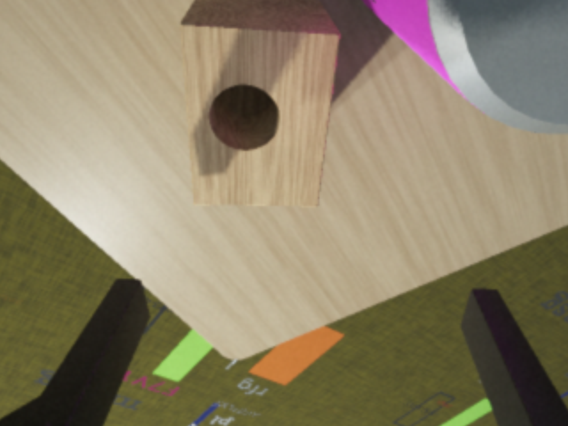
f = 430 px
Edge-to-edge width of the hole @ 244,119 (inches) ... 1 inch
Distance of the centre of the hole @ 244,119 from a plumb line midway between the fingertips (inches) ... 2 inches
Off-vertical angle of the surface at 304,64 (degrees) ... 90 degrees
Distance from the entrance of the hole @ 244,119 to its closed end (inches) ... 1 inch
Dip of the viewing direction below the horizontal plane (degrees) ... 53 degrees
